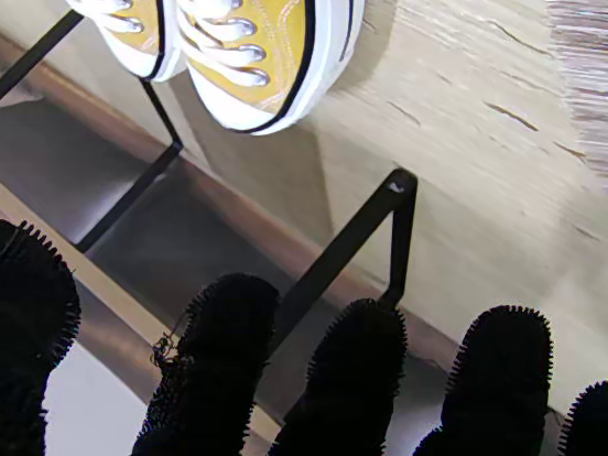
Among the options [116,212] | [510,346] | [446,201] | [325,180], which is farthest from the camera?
[116,212]

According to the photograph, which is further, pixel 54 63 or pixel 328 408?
pixel 54 63

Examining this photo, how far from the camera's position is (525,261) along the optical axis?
1.099 ft

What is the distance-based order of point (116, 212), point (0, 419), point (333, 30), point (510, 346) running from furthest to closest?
point (116, 212)
point (333, 30)
point (510, 346)
point (0, 419)

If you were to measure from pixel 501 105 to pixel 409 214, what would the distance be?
0.13 metres

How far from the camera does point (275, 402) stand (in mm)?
522

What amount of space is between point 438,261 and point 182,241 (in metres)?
0.29

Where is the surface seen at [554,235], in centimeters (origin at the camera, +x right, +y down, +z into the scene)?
(11.6, 0.4, 29.6)

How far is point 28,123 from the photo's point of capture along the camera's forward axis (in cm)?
68.1

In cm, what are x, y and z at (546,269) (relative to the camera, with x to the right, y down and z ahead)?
(12.4, 2.2, 32.6)

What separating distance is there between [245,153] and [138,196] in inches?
7.10

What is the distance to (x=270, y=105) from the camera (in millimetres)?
283

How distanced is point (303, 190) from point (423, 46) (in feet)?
0.77

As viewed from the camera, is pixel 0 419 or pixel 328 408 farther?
pixel 328 408

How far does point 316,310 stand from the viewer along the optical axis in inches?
21.73

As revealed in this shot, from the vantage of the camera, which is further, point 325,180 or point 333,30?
point 325,180

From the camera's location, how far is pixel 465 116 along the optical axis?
270mm

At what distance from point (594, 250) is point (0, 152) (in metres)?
0.61

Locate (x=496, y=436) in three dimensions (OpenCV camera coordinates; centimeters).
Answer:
(3.4, 3.7, 11.0)

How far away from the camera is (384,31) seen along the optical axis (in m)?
0.26

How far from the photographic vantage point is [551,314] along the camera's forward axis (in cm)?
36.1

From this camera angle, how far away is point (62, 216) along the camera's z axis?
626mm

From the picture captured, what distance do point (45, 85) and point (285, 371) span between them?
17.81 inches
